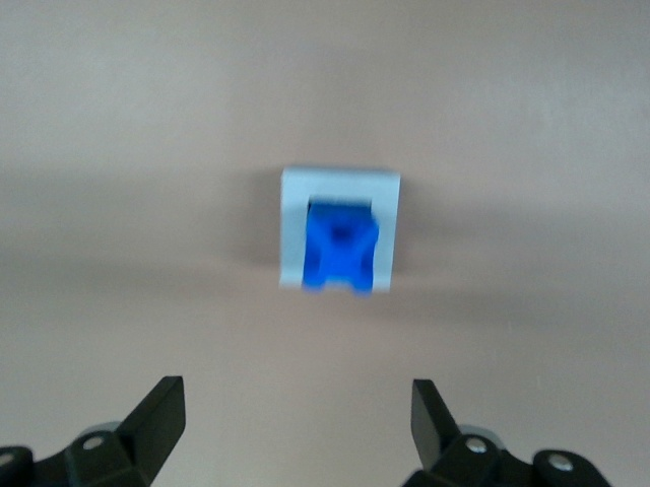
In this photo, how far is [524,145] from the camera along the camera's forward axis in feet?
1.227

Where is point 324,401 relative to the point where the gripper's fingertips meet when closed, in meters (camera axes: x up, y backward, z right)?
(-0.128, -0.295, 0.004)

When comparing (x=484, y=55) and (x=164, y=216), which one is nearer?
(x=484, y=55)

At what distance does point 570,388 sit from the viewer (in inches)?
17.53

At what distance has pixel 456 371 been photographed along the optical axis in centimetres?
44.0

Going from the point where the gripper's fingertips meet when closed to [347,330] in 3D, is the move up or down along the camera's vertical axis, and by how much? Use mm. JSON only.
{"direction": "down", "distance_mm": 40}

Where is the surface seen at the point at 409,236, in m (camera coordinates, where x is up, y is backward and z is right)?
(0.007, -0.398, 0.081)

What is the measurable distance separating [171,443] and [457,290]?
1.124 ft

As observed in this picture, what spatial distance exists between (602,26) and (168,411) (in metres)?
0.446

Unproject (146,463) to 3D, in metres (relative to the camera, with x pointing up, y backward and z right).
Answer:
(-0.064, -0.113, -0.053)

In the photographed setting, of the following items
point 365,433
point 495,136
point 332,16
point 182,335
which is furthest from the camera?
point 365,433

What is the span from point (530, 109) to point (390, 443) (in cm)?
39.8

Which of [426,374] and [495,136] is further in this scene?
[426,374]

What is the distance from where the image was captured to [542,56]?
35.3 cm

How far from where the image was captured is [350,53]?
13.86 inches

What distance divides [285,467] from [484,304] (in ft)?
1.010

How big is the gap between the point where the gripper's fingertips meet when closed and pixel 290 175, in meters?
0.183

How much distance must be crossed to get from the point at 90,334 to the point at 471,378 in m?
0.427

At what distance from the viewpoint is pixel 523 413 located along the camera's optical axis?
1.491 ft

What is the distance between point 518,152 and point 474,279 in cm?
13.4

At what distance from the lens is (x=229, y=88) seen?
360 millimetres

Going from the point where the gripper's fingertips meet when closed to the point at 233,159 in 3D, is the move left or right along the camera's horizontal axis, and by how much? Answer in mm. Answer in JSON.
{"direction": "left", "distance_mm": 83}

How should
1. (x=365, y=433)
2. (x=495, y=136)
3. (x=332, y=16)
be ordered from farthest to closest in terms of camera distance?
(x=365, y=433)
(x=495, y=136)
(x=332, y=16)

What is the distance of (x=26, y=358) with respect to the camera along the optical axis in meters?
0.434

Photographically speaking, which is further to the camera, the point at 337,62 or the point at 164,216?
the point at 164,216

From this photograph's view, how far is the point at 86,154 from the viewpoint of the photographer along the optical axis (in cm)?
37.5

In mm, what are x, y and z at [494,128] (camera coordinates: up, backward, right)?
(110, -370, 156)
